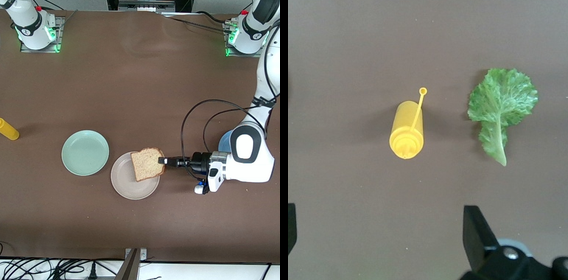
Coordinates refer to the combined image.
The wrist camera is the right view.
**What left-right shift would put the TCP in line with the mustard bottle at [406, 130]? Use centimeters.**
2.0cm right

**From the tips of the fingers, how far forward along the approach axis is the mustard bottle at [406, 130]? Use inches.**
9.1in

